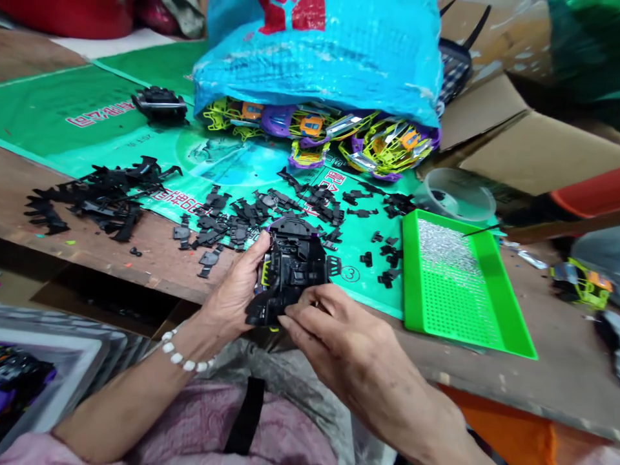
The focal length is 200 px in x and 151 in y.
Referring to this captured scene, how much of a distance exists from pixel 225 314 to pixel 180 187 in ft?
0.81

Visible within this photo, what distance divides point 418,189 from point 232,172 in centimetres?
37.3

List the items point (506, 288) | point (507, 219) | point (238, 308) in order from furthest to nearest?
point (506, 288), point (507, 219), point (238, 308)

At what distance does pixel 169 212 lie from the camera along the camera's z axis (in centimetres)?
24.5

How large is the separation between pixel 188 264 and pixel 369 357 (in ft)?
0.71

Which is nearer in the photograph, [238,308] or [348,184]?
[238,308]

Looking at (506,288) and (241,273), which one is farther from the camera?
(506,288)

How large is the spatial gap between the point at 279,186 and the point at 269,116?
0.15 meters

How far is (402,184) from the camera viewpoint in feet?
1.46

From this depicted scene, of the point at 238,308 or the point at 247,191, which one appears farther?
the point at 247,191

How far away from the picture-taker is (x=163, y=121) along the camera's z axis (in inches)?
13.17

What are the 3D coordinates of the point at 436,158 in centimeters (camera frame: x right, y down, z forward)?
(24.9, -19.8, 46.0)

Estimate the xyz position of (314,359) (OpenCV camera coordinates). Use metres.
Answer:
(0.002, 0.122, 0.149)

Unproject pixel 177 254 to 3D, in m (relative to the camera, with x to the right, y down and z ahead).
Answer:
(-0.169, 0.038, 0.231)

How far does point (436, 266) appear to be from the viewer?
35.8 centimetres

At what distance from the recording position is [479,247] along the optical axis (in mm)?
416

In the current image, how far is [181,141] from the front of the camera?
1.067ft

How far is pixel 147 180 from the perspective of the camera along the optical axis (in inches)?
9.39

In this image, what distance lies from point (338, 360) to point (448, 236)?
36.5 centimetres

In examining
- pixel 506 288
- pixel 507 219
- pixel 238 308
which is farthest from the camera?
pixel 506 288

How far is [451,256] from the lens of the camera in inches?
15.04

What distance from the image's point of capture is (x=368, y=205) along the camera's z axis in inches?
15.44

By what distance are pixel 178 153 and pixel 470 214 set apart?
1.920 feet
